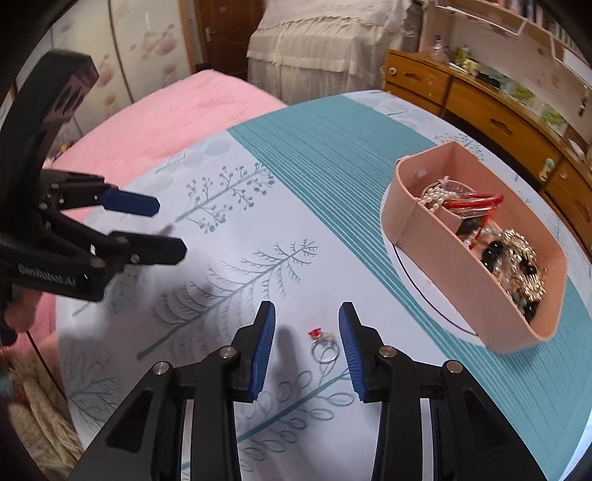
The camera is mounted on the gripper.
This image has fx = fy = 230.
Q1. Quick one: depth of the spot at pixel (305, 143)? (Unit: centimeters) Just the number.
A1. 24.8

Q2. i need the depth for the spot at pixel (438, 413)
(Unit: centimeters) Just the number.
A2. 5.6

Q3. Depth to the spot at pixel (268, 62), please. (Unit: centimeters) Just the number.
A3. 127.5

Q4. Say the depth of the spot at pixel (428, 194). (Unit: centimeters) Just the number.
A4. 17.4

Q5. Pick the farther one: the spot at pixel (286, 162) or the spot at pixel (211, 99).
A5. spot at pixel (211, 99)

Q6. camera to the spot at pixel (225, 143) distance pls
(Unit: centimeters) Just the number.
A6. 25.9

Q7. Tell me the distance between the spot at pixel (286, 162) and the spot at pixel (438, 413). (Unit: centimeters) Just the number.
A7. 24.1

